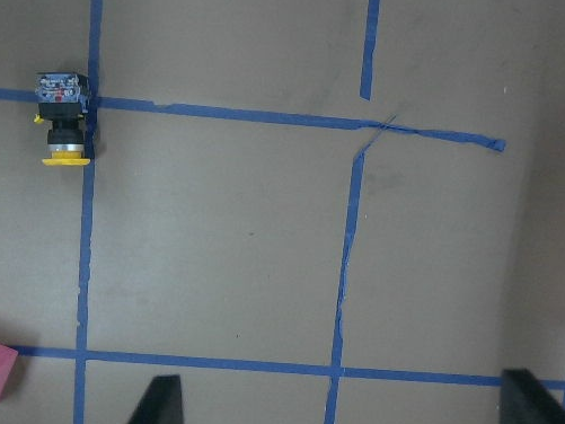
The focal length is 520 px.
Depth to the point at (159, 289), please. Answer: 49.6 centimeters.
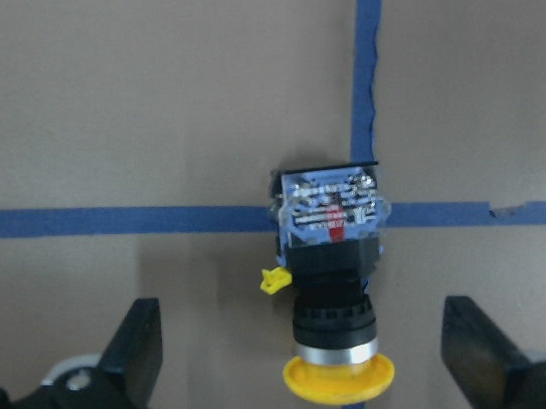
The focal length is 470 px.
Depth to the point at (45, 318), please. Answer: 17.1 centimeters.
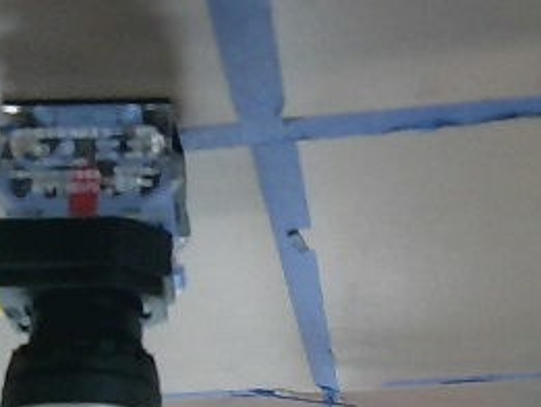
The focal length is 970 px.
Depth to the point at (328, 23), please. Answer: 16.7 centimeters.
